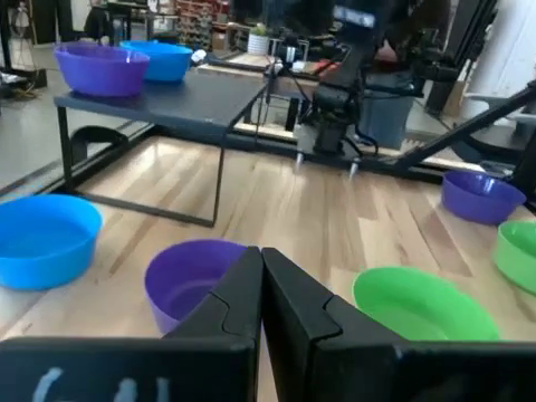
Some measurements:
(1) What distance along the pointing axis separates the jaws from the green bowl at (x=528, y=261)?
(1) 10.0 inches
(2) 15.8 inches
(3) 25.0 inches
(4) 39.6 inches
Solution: (1)
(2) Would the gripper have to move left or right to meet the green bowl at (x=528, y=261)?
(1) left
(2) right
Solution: (2)
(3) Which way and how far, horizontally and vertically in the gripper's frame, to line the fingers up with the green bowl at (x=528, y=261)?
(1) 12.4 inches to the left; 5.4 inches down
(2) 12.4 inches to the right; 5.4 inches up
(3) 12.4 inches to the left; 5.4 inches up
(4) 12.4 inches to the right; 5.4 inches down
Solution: (4)
